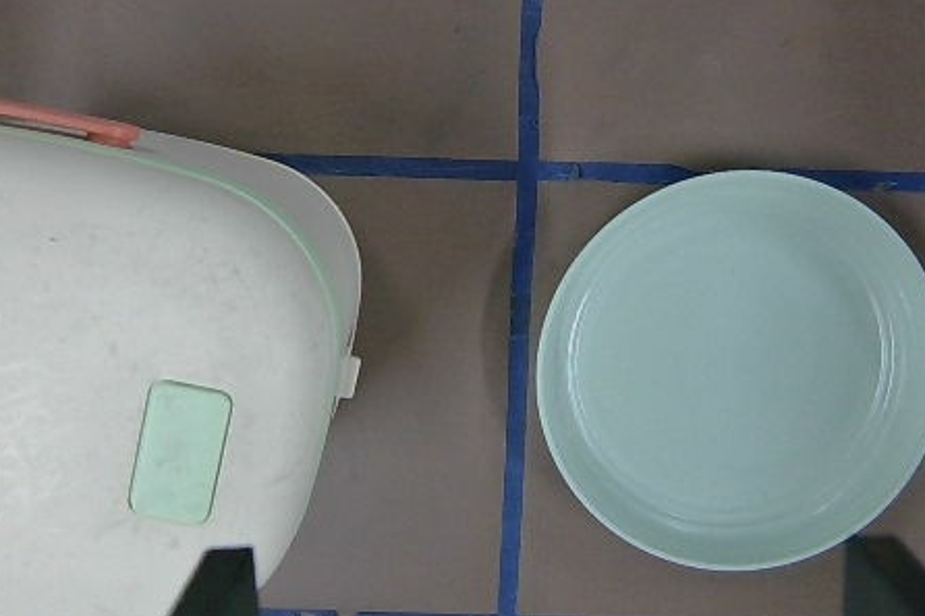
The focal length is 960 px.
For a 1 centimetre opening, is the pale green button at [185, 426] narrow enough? no
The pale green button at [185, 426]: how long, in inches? 1.8 inches
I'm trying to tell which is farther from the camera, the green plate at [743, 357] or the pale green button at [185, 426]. the green plate
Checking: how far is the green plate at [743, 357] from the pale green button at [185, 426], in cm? 29.2 centimetres
